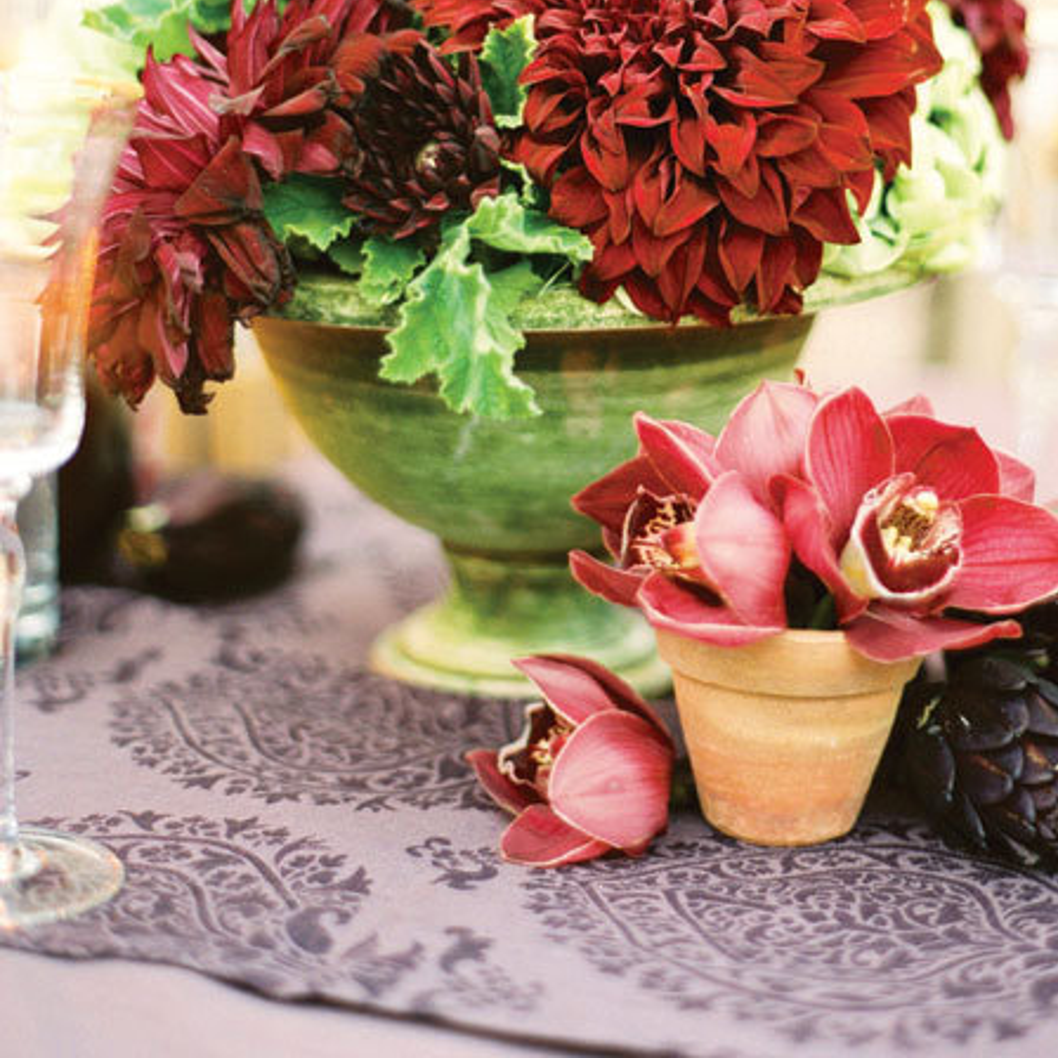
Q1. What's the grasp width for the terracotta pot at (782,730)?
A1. Something like 2.5 inches.

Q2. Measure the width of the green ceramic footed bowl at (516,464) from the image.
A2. My estimate is 7.4 inches.

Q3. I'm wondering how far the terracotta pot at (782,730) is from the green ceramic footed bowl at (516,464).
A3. ~5.9 inches

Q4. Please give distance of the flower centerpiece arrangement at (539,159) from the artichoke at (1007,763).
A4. Around 9.0 inches, point to point.

